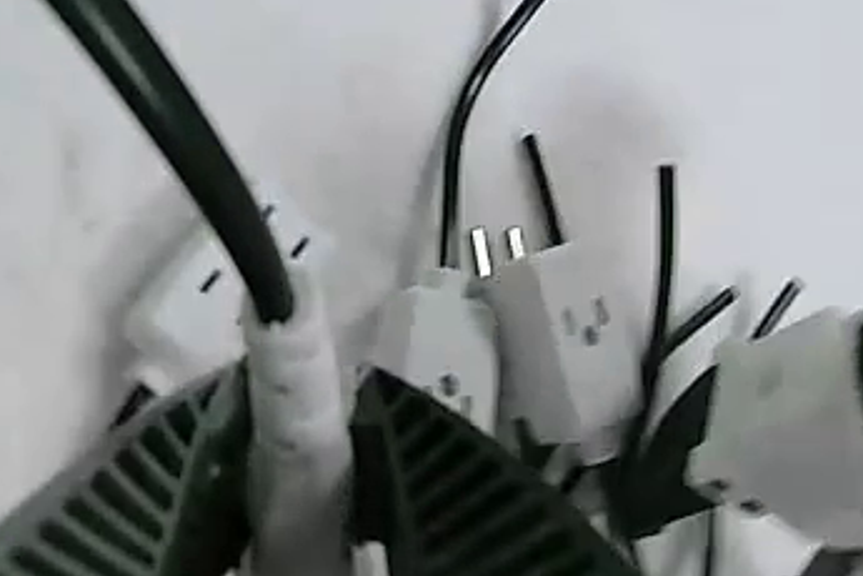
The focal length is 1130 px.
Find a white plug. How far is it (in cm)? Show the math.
Location: (571, 361)
Opposite edges: (543, 249), (583, 438)
Apparent size = √((583 − 543)² + (438 − 249)²) = 193 px
Actual size ≈ 4.9 cm
Depth = focal length × actual size / apparent size = 1130 × 4.9 / 193 = 28.7 cm
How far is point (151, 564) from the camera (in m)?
0.10
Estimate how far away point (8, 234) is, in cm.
27.0
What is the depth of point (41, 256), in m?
0.27
